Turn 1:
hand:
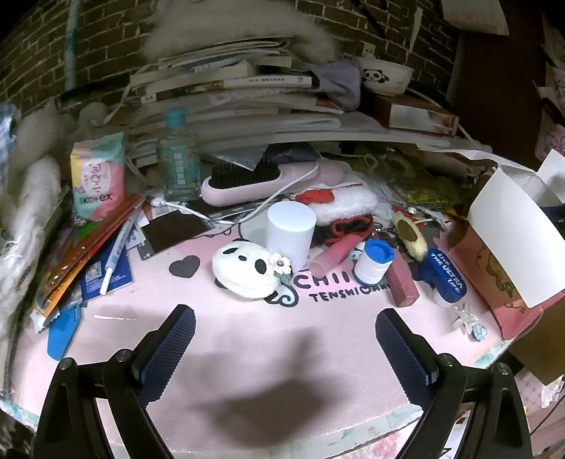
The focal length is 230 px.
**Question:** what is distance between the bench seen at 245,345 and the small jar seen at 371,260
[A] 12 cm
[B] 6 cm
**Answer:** [A] 12 cm

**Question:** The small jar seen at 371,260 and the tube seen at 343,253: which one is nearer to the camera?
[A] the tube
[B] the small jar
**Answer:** [B] the small jar

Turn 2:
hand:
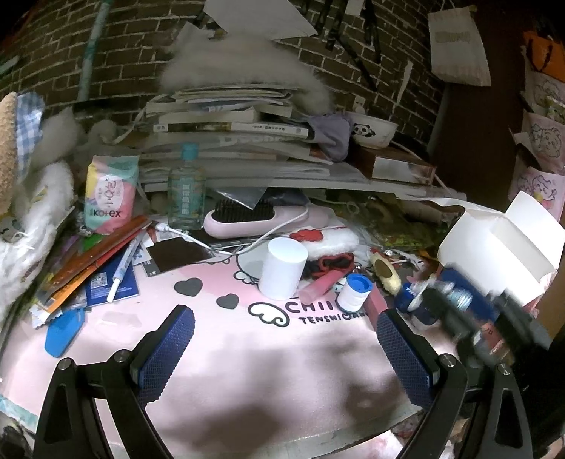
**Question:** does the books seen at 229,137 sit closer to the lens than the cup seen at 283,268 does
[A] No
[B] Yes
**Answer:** [A] No

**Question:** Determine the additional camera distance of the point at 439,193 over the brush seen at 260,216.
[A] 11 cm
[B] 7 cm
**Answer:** [A] 11 cm

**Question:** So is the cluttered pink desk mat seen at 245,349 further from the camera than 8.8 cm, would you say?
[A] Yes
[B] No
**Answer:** [A] Yes

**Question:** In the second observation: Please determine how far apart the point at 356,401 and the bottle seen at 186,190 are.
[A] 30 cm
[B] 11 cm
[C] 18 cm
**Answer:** [A] 30 cm

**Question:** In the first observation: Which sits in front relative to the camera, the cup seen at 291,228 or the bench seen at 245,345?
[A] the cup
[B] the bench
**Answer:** [B] the bench

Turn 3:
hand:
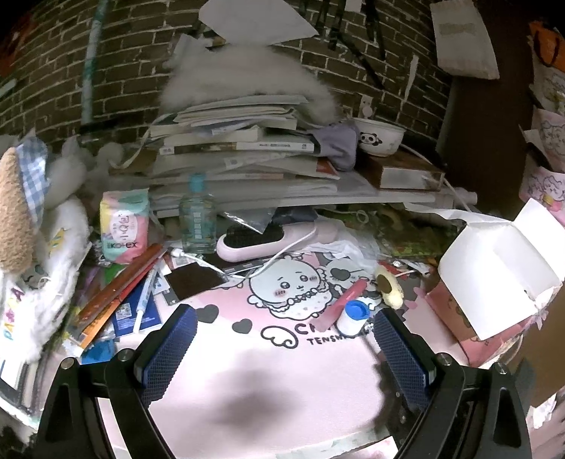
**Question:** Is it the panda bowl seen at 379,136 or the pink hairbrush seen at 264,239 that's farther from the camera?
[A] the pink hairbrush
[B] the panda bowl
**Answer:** [B] the panda bowl

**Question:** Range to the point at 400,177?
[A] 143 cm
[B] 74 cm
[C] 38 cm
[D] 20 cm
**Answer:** [C] 38 cm

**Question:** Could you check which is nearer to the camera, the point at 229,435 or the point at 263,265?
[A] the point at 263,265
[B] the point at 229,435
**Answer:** [B] the point at 229,435

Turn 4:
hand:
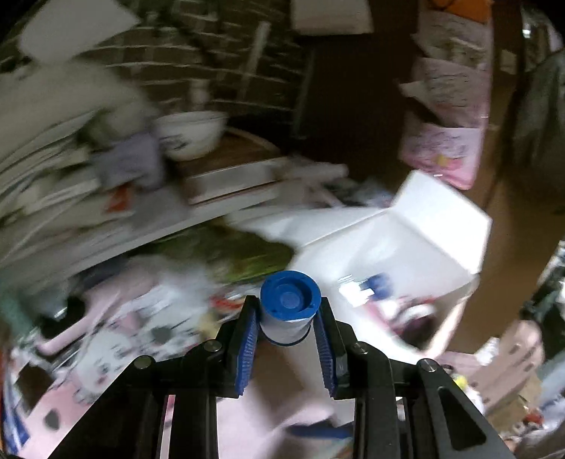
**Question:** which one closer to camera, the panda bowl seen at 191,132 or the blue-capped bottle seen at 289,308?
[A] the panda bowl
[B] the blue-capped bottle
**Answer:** [B] the blue-capped bottle

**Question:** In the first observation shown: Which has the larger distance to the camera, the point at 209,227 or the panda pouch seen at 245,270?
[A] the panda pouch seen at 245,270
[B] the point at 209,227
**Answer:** [B] the point at 209,227

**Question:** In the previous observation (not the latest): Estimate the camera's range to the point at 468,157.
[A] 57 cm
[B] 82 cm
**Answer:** [A] 57 cm

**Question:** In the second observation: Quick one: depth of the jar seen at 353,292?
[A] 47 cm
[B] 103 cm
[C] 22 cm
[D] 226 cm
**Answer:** [C] 22 cm

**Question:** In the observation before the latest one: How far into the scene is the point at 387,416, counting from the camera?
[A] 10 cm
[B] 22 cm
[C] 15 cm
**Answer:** [C] 15 cm

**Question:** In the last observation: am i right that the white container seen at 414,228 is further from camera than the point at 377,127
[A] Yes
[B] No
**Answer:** [B] No

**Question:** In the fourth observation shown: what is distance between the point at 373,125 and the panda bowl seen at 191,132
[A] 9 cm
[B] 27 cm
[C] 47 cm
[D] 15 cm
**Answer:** [C] 47 cm

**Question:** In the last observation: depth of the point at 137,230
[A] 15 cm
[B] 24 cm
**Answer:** [B] 24 cm

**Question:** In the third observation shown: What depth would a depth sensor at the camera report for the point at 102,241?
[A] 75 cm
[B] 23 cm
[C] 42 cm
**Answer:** [B] 23 cm

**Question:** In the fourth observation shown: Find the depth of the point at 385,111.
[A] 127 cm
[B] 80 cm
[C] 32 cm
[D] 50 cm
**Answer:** [D] 50 cm

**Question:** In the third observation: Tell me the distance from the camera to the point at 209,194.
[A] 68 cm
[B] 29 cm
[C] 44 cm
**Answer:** [B] 29 cm

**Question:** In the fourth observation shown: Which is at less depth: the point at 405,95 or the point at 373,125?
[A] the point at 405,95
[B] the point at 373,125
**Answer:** [A] the point at 405,95

